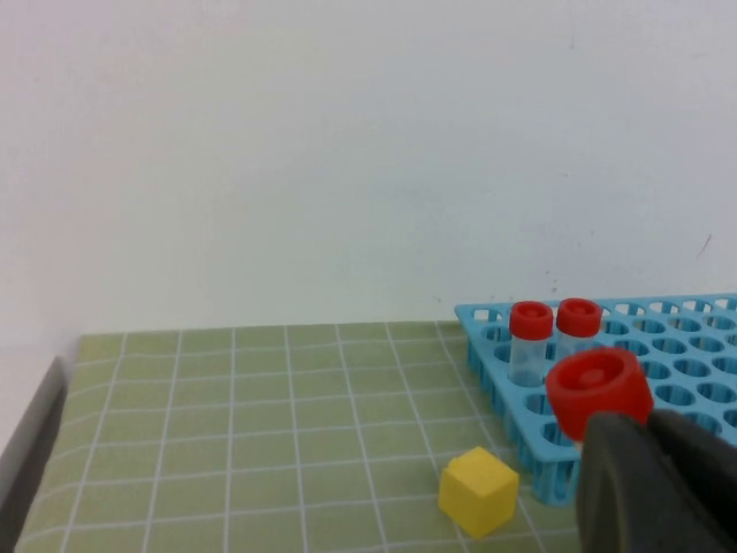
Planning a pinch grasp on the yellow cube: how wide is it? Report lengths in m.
I'd say 0.054 meters.
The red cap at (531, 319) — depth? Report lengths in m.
That's 0.493 meters.
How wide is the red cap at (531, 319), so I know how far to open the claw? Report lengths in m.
Approximately 0.029 meters.
